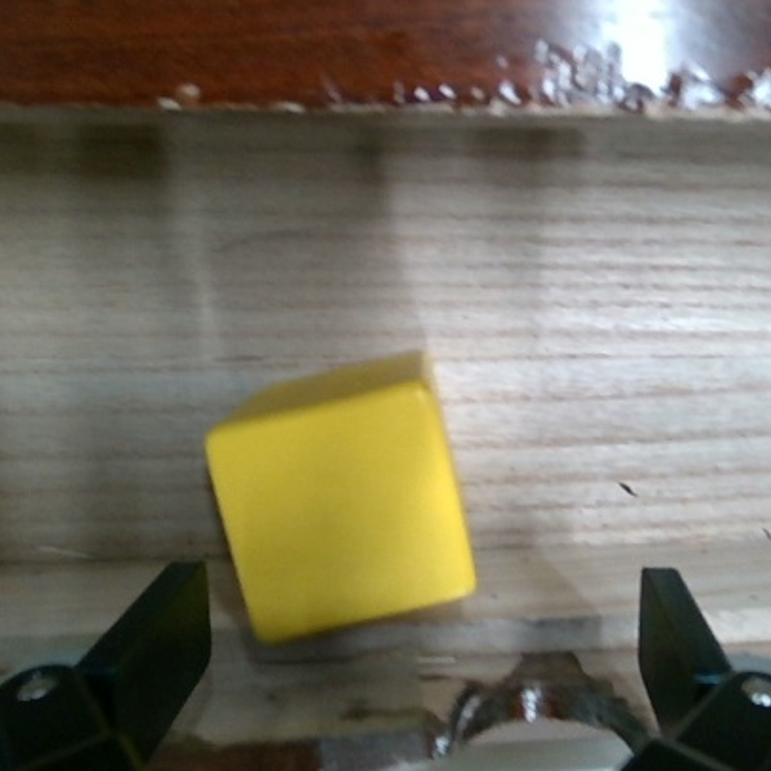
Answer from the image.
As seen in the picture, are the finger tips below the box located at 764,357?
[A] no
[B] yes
B
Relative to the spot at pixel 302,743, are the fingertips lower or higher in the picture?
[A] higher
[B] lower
A
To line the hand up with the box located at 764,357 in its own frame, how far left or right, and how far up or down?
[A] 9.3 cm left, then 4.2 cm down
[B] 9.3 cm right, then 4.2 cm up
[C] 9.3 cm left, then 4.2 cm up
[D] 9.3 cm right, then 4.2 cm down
B
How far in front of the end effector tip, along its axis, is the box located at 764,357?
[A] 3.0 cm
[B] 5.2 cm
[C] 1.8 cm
B
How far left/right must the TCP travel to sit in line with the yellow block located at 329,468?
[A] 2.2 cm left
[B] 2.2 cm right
A
